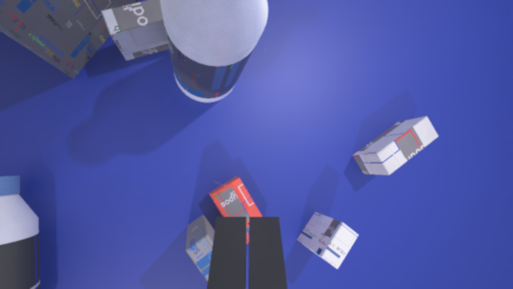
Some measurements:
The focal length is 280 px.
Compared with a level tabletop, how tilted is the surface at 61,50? Approximately 90 deg
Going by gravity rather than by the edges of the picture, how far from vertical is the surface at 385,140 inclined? Approximately 0 deg
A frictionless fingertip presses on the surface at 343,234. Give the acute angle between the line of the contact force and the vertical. Approximately 1 deg
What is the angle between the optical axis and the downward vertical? Approximately 14 deg
